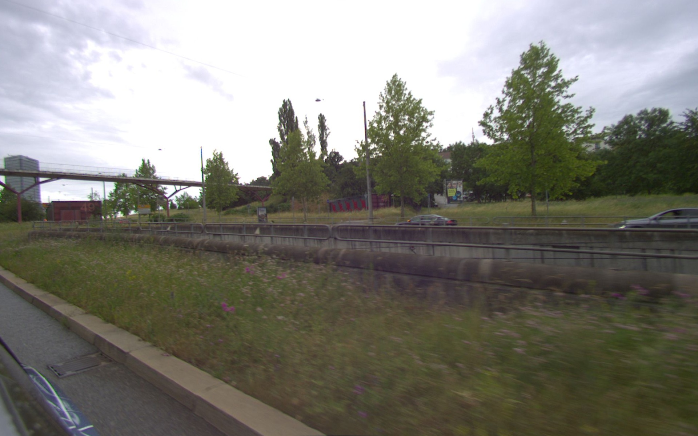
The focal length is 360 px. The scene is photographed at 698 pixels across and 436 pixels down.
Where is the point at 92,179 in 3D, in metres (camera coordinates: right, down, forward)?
(-40.15, -5.79, 57.88)

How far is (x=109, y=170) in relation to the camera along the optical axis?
185ft

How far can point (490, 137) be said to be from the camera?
1174 inches

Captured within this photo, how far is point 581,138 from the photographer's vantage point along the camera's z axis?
25.5 metres

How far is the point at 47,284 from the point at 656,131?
59.6m

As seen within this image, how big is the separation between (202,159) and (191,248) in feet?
161

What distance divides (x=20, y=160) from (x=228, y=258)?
58.3 meters

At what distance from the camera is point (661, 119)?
4576 cm

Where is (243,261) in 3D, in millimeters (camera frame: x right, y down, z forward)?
(-2161, 929, 7810)

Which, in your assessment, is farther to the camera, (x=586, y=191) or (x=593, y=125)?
(x=586, y=191)

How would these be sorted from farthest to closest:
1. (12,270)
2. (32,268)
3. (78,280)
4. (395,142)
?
(395,142), (12,270), (32,268), (78,280)

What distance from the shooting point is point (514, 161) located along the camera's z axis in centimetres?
2624

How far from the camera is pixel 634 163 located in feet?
154

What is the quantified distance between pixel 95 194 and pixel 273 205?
132 feet

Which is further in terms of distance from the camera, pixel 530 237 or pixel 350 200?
pixel 350 200

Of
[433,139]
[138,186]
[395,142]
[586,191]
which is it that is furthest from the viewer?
[138,186]

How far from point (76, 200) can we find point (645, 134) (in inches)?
2669

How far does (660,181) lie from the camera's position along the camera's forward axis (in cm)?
4419

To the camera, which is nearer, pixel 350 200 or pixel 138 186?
pixel 350 200

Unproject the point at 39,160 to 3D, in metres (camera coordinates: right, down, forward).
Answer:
(-42.33, -7.58, 50.42)

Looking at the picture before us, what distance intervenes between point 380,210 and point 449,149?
2006 cm

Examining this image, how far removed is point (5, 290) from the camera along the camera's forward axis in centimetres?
770

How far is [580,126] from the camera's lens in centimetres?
2523
